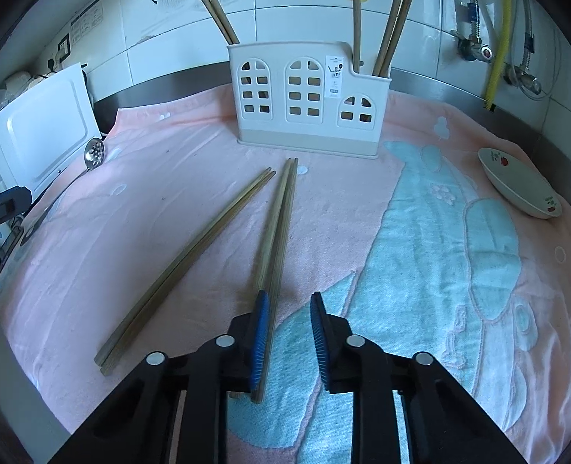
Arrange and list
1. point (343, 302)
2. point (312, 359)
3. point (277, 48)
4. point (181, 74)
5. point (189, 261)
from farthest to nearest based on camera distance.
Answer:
point (181, 74), point (277, 48), point (189, 261), point (343, 302), point (312, 359)

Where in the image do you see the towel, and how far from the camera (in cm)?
(418, 248), 16.4 cm

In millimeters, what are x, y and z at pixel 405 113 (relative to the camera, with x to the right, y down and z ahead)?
(204, -206, 318)

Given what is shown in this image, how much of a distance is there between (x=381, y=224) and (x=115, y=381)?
23.8cm

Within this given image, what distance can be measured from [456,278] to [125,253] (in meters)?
0.279

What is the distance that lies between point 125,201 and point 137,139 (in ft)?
0.735

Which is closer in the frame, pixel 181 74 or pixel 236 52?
pixel 236 52

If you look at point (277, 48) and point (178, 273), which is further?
point (277, 48)

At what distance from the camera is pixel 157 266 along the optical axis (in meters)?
0.160

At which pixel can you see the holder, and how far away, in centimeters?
(306, 99), 23.3 centimeters

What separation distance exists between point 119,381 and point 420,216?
10.91 inches

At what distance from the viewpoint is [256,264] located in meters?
0.159

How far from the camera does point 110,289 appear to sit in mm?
143

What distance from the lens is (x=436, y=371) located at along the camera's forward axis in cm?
5.2

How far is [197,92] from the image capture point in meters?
0.376

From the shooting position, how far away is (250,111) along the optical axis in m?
0.264

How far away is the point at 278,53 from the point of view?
0.197m

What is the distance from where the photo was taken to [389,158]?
0.272 meters

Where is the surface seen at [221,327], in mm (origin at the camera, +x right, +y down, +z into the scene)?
(-39, 58, 127)
